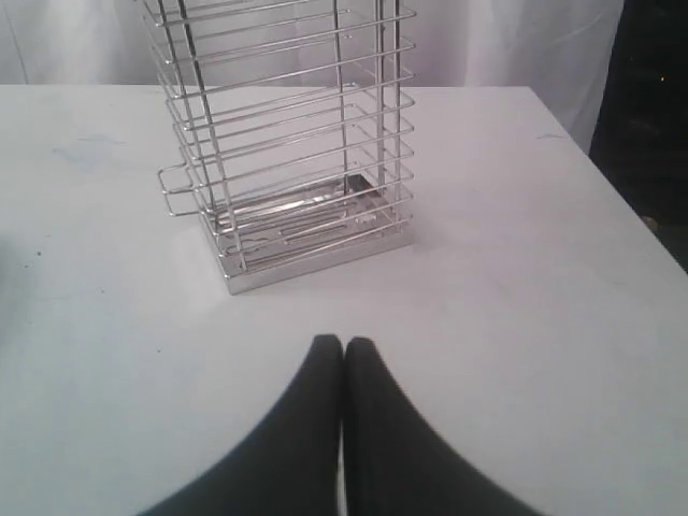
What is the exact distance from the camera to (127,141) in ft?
1.940

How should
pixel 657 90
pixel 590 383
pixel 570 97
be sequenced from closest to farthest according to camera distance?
pixel 590 383, pixel 570 97, pixel 657 90

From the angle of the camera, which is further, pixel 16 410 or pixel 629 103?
pixel 629 103

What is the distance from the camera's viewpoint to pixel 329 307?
1.188 ft

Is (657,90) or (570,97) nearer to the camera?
(570,97)

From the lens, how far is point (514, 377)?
1.004ft

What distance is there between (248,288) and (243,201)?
0.120 metres

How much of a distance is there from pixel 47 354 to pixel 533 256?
0.340 m

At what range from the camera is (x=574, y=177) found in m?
0.489

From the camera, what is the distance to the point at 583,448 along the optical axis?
269mm

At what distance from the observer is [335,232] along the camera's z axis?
43.0cm

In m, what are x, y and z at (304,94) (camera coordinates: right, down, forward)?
(-0.048, -0.177, 0.668)

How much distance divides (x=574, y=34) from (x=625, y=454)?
64.2cm

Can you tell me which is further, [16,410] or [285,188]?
[285,188]

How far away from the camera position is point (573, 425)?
0.918 feet

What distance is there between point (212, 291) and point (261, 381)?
0.093 metres

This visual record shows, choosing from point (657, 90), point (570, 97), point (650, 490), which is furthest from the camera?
point (657, 90)

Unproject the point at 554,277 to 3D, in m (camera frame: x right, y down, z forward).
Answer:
(0.149, 0.030, 0.376)

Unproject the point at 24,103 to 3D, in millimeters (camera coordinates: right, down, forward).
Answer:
(-415, -171, 697)

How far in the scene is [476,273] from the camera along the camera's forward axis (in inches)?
15.10

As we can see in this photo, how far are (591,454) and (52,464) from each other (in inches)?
10.81

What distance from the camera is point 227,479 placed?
0.209ft
